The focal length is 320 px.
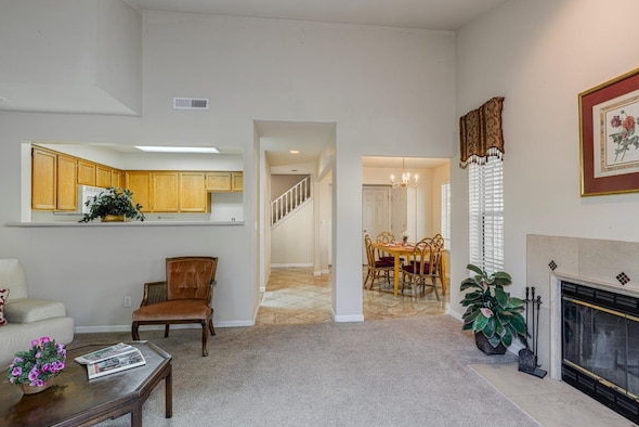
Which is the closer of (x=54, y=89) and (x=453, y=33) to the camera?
(x=54, y=89)

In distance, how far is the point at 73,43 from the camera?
2903 millimetres

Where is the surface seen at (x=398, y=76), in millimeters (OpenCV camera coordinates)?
(997, -1735, 4090)

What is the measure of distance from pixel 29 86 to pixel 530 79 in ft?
14.9

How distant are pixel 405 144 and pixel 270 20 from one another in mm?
2222

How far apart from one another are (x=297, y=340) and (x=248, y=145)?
231 centimetres

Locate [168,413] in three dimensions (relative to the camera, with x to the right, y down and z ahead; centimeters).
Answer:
(-99, 131, 210)

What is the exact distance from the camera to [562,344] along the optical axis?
8.69 feet

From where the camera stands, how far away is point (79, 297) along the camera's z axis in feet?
12.0

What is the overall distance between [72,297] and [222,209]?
121 inches

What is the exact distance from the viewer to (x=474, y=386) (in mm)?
2485

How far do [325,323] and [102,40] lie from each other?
3761mm

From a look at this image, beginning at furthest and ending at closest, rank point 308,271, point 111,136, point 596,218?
point 308,271 → point 111,136 → point 596,218

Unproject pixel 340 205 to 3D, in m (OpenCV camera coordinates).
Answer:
(0.26, -0.10, 4.01)

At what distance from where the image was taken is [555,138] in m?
2.71

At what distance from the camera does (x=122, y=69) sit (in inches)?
132

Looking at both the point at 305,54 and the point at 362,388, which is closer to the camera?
the point at 362,388

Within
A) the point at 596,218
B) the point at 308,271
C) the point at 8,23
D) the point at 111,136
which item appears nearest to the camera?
the point at 596,218

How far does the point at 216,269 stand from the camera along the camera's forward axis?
3.65 m

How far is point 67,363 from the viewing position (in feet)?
6.73

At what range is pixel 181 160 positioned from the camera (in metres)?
5.91

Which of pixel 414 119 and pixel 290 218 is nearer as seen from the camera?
pixel 414 119

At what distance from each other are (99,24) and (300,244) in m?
6.02
